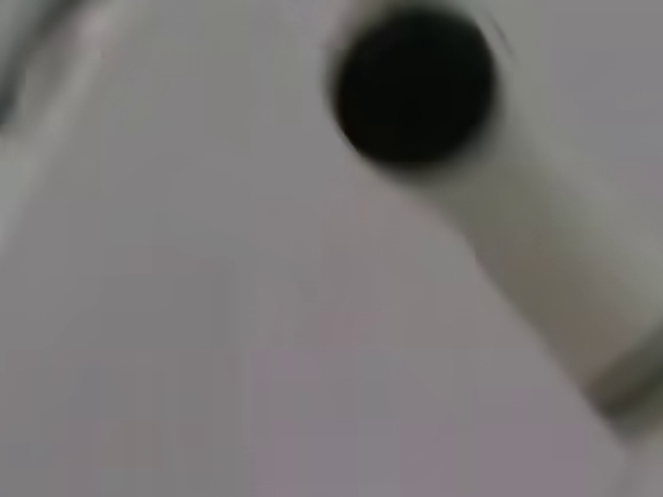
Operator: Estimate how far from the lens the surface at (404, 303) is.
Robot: 0.818 meters
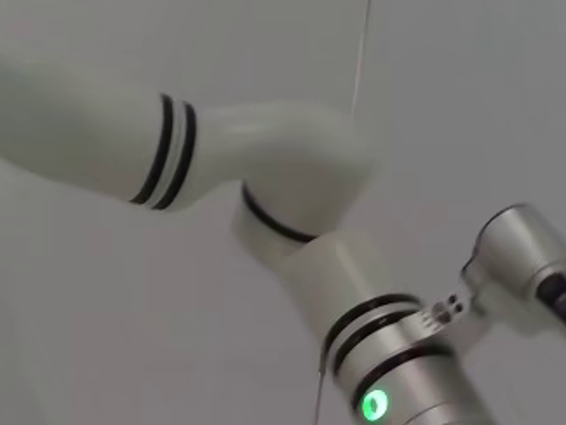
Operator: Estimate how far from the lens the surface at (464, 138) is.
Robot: 0.829 meters
